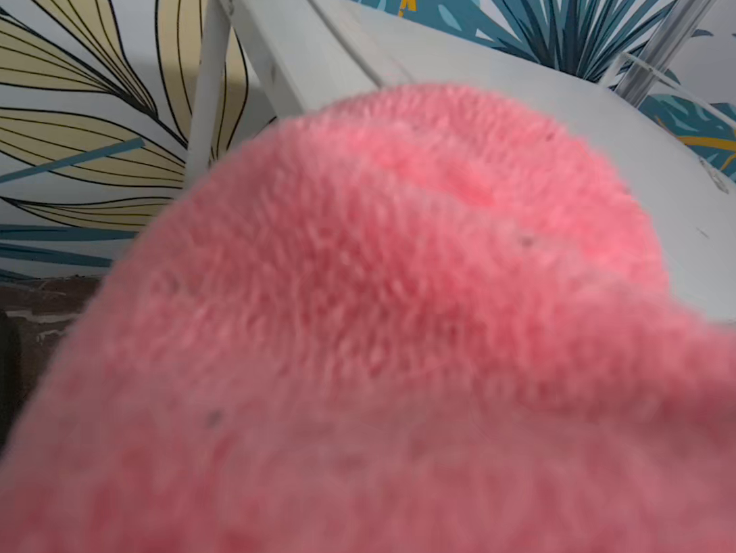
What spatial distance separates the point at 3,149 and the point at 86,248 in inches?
4.73

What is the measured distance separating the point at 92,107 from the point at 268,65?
1.060 feet

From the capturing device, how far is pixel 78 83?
1.226 feet

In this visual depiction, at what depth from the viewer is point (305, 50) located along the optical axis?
154mm

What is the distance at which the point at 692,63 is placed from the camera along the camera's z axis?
0.670m

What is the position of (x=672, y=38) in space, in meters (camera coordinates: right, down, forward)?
(0.440, -0.321, 0.673)

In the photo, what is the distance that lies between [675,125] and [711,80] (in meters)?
0.065

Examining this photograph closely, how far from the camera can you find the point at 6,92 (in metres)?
0.353

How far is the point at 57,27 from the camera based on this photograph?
343 mm

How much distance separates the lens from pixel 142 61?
38.6 cm

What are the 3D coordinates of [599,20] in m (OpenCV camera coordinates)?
(0.308, -0.318, 0.617)

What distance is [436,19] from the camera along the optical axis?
0.500 m

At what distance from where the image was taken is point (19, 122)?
371mm

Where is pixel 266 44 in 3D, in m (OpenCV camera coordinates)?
(-0.034, -0.072, 0.152)

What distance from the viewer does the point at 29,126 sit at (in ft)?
1.233

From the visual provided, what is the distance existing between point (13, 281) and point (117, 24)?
267 mm
